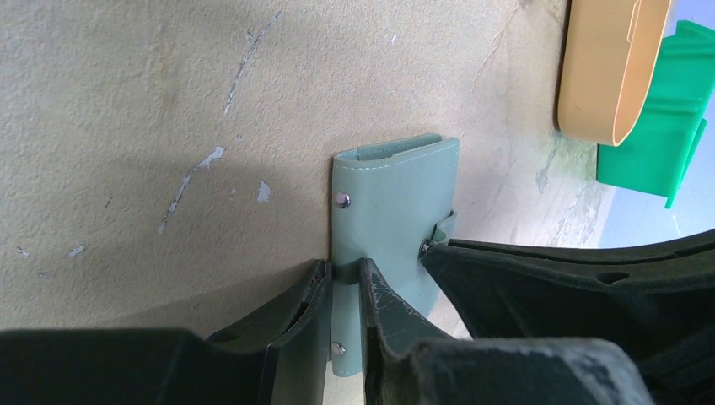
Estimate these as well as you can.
Prompt: Based on this wrist cam shot, is the tan oval plastic tray seen at (616, 27) left of where the TCP is now? Reply YES or NO.
Response: NO.

Prompt: Based on this wrist cam shot, is the grey-green folding card holder seen at (393, 176) left of where the TCP is now? Reply YES or NO.
Response: NO.

Prompt: Along the approach direction, how far is the grey-green folding card holder seen at (393, 176) past the fingertips? [cm]
Response: 2.6

